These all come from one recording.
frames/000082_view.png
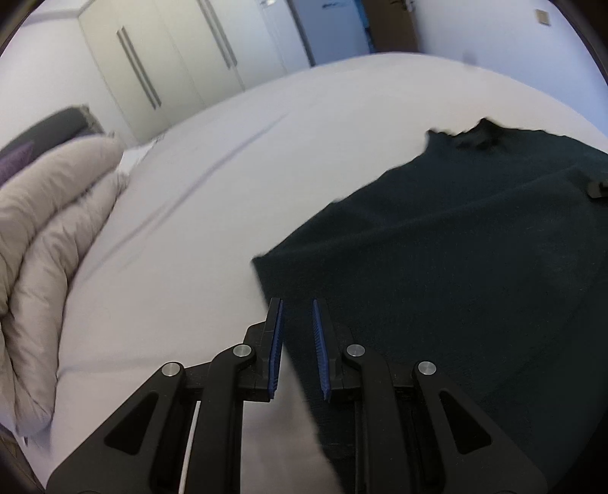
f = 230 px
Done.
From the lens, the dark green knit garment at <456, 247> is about 12.5 centimetres away.
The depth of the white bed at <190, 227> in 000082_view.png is 26.0 centimetres.
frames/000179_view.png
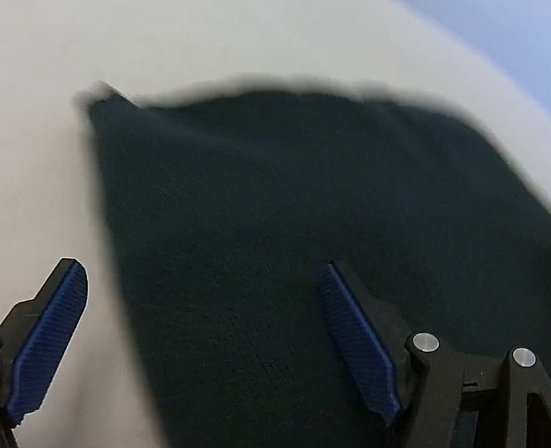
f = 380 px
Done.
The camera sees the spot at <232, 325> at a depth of 12.6 centimetres.
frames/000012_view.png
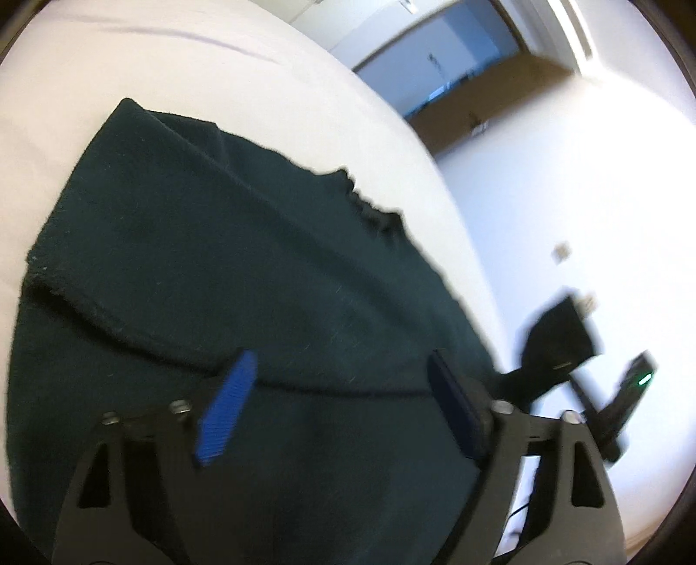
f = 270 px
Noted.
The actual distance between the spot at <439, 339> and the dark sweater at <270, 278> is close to 21.3 centimetres.
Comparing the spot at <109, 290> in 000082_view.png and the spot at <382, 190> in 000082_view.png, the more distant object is the spot at <109, 290> in 000082_view.png.
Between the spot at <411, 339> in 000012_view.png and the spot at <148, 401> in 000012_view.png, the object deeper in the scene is the spot at <411, 339> in 000012_view.png.
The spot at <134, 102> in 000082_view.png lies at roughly 148.0 centimetres from the camera.
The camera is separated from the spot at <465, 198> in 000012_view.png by 200.3 centimetres.
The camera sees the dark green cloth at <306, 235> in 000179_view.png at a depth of 15.1 centimetres.
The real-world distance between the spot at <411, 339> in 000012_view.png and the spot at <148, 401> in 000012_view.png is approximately 22.0 centimetres.
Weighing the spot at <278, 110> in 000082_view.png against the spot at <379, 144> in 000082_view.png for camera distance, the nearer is the spot at <379, 144> in 000082_view.png.
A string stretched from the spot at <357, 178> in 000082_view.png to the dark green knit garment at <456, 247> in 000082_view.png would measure 12.0 centimetres.
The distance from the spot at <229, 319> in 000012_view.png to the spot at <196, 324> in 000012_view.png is 1.9 centimetres.
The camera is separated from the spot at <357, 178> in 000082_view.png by 21.3 centimetres.
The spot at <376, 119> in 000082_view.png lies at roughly 29.4 centimetres from the camera.
